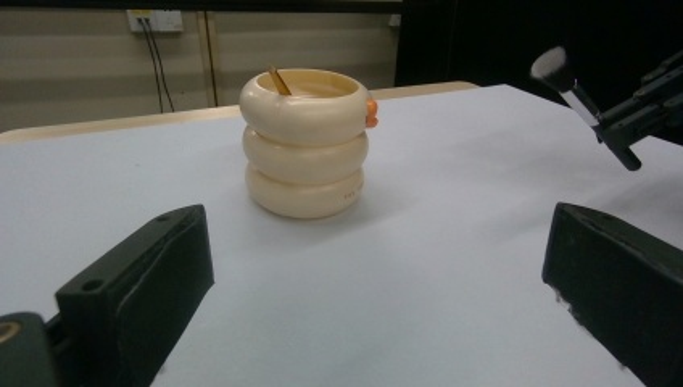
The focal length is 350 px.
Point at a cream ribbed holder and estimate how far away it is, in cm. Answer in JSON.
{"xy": [305, 139], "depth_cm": 23.9}
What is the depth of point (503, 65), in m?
1.268
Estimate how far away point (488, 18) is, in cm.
128.3
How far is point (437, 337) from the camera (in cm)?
20.2
